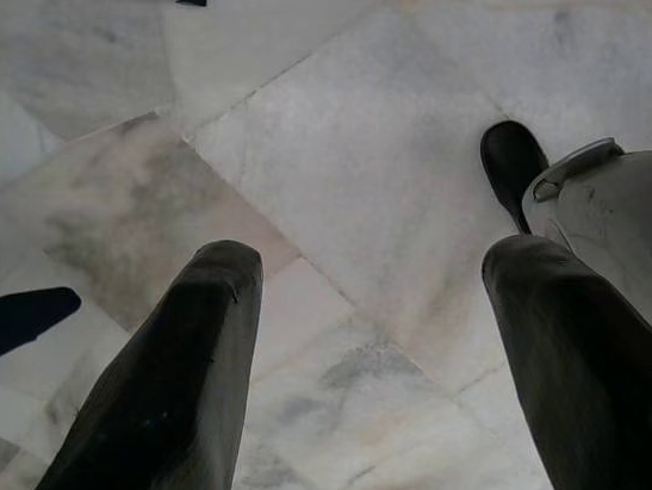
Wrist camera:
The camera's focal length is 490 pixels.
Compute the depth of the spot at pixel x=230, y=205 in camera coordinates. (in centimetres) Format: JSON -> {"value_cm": 69.0}
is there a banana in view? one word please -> no
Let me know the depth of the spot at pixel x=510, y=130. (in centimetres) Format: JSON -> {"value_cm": 58.4}
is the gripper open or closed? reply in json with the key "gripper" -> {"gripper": "open"}
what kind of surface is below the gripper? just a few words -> a marble tile floor
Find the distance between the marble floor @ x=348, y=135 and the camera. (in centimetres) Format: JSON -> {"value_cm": 63.2}
